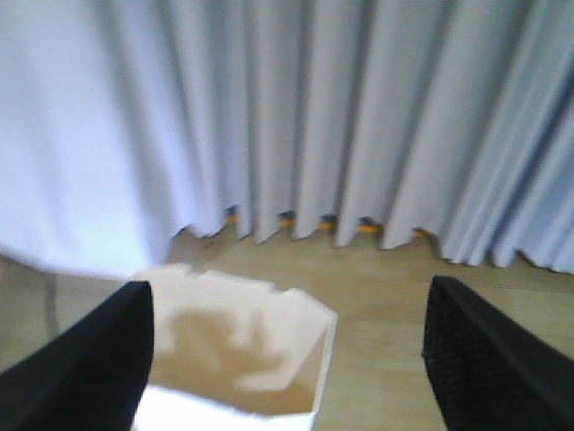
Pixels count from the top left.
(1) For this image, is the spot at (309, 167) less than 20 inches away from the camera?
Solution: Nope
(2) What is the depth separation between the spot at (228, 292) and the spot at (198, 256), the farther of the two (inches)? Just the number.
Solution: 22.7
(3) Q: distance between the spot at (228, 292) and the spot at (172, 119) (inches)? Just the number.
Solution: 17.9
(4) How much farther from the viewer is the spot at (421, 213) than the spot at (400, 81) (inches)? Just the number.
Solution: 11.3
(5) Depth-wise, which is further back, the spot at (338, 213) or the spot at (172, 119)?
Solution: spot at (338, 213)
